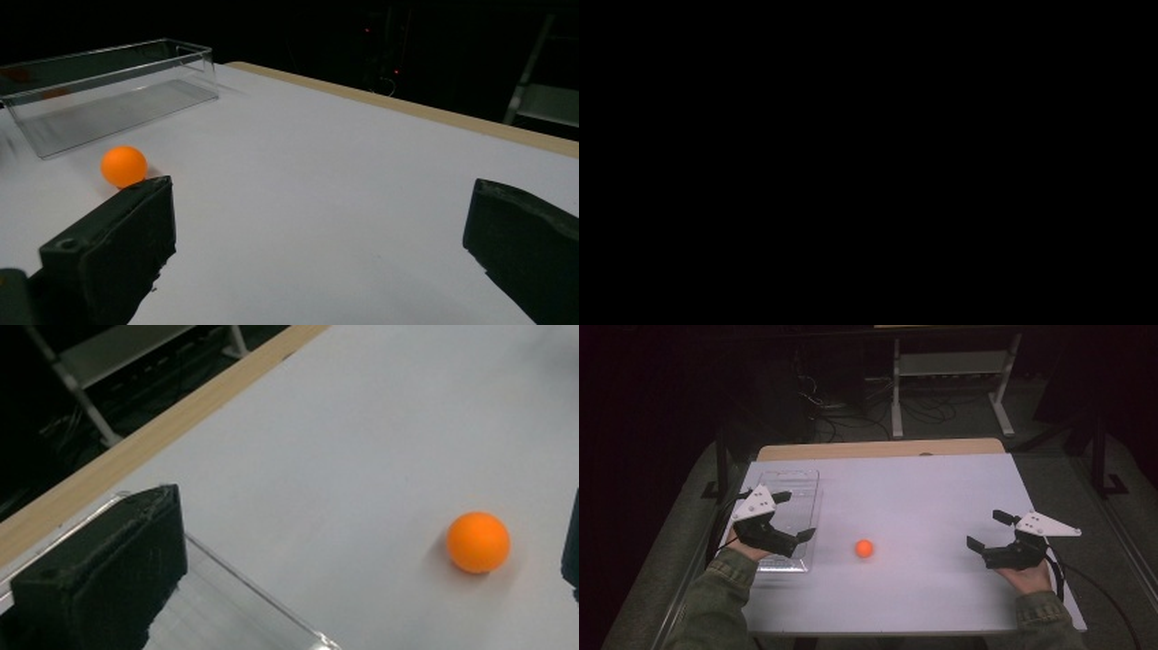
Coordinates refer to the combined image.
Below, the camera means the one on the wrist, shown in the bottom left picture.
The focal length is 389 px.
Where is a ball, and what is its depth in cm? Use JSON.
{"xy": [477, 543], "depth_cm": 24.3}
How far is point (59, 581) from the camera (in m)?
0.053
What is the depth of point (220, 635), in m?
0.262
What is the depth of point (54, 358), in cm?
135.1
